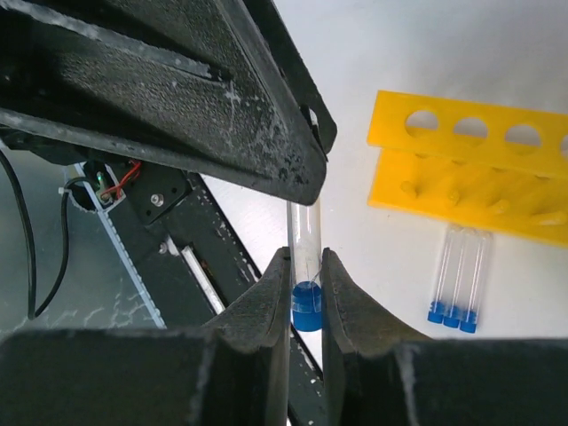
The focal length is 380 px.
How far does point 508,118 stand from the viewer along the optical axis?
23.2 cm

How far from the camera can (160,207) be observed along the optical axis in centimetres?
42.6

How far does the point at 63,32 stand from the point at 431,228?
0.30m

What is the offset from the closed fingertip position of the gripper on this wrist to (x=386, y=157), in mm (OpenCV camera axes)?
(81, -66, 184)

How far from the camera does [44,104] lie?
90 mm

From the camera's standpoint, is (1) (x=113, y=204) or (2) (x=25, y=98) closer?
(2) (x=25, y=98)

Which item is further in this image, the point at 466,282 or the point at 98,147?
the point at 466,282

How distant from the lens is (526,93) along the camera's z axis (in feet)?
1.00

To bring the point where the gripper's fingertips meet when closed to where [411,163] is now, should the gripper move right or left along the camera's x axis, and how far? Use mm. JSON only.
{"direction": "right", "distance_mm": 101}

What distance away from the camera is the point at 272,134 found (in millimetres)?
94

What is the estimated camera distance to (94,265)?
1.509 feet

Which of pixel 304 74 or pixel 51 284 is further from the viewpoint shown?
pixel 51 284

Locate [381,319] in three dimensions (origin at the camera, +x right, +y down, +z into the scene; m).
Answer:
(0.021, 0.023, 0.080)

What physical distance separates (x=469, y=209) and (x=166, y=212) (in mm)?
306

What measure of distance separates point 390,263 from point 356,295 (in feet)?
0.84

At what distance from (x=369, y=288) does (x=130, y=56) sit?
299mm

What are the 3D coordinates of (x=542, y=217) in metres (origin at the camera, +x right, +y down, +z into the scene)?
(0.202, 0.004, 0.283)

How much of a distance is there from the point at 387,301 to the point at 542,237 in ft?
0.45

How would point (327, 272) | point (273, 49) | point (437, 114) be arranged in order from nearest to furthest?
1. point (327, 272)
2. point (273, 49)
3. point (437, 114)

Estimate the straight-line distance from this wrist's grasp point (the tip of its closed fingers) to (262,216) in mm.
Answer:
242

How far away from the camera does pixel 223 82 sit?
0.09 m

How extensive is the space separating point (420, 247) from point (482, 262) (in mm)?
52

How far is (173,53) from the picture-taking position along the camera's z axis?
0.09 meters

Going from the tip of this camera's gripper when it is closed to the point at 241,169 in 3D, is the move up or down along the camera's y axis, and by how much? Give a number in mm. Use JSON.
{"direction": "up", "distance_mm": 28}

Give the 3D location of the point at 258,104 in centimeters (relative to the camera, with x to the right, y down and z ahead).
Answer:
(-0.6, -2.6, 9.1)

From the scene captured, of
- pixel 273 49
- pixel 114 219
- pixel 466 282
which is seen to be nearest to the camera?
pixel 273 49

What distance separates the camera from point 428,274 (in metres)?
0.33
